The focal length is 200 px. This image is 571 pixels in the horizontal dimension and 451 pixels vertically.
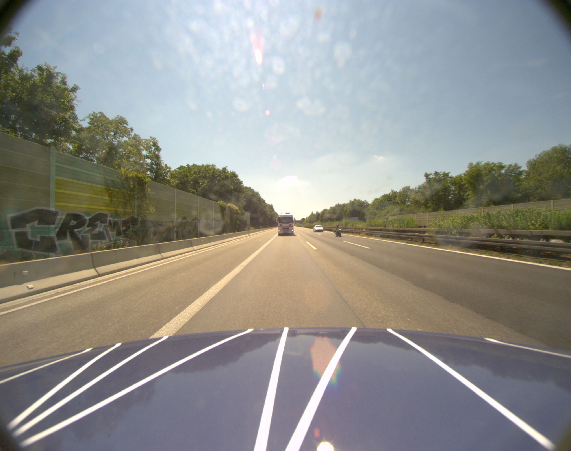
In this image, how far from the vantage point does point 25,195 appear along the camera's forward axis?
6.72 metres

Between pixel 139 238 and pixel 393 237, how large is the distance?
20.3 m

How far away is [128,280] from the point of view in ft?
22.6

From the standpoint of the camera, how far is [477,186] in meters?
36.6

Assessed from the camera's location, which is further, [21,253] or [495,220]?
[495,220]

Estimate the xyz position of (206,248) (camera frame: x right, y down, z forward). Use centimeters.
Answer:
(-632, 160, 1583)

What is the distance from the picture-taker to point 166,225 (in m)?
14.3

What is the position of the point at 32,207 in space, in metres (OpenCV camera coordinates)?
(-8.72, -0.71, 6.89)

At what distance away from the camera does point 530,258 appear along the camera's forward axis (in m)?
8.15

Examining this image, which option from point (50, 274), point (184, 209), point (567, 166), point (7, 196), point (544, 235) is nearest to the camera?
point (50, 274)

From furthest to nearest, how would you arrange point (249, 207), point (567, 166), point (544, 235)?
point (249, 207)
point (567, 166)
point (544, 235)

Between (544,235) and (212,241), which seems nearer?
(544,235)

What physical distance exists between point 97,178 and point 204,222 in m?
12.0

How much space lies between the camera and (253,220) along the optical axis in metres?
69.7

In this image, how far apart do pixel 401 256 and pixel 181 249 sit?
12460 mm

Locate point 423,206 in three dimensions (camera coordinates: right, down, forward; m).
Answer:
(38.22, -6.02, 55.80)

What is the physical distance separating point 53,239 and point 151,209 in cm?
530

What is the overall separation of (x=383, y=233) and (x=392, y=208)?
52832 mm

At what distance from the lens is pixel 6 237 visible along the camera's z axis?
6220 mm

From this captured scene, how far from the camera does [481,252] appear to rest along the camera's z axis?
1002 cm

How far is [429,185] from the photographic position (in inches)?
2024

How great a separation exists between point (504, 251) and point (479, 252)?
89 centimetres

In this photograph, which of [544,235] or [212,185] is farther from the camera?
[212,185]
